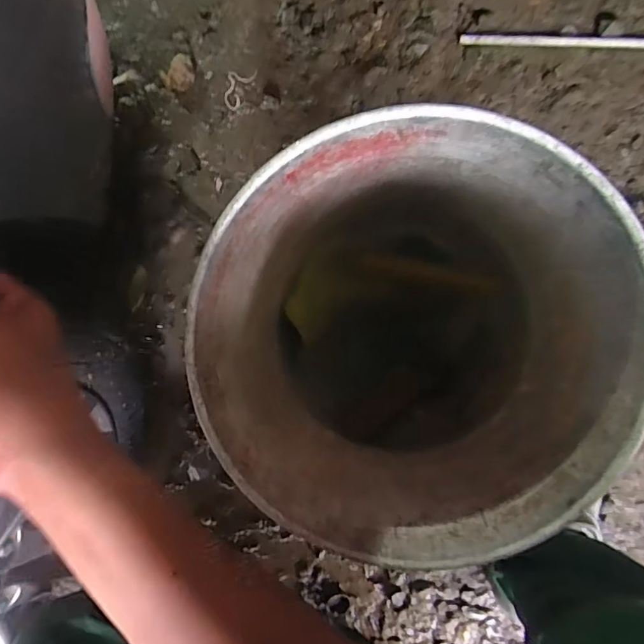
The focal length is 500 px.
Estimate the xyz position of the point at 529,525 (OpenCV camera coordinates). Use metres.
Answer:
(0.135, 0.134, 0.325)

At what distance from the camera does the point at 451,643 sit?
0.644 m

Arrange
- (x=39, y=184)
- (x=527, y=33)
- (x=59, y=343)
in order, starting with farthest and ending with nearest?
1. (x=527, y=33)
2. (x=39, y=184)
3. (x=59, y=343)

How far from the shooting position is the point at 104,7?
652 millimetres

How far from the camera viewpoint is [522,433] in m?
0.454

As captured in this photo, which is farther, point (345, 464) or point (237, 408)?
point (345, 464)

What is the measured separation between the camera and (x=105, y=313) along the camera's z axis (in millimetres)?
661

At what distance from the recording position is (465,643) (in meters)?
0.645

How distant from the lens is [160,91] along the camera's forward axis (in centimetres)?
65.7

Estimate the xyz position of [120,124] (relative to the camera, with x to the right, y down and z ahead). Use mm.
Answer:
(-260, -252, 655)

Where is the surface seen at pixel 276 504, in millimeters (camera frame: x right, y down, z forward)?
(-32, 128, 342)

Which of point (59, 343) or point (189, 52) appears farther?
point (189, 52)

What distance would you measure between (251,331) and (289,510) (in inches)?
7.43

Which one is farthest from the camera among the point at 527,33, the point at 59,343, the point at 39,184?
the point at 527,33

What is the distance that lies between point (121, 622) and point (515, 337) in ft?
1.422

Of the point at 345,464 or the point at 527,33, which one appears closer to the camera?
the point at 345,464

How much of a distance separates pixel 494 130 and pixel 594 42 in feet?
1.334

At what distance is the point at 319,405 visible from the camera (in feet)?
1.871

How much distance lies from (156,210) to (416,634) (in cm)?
66.1

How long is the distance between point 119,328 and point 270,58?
1.290 feet

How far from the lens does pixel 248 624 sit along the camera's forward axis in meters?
0.268

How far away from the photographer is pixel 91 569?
9.83 inches

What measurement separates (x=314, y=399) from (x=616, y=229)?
1.140ft
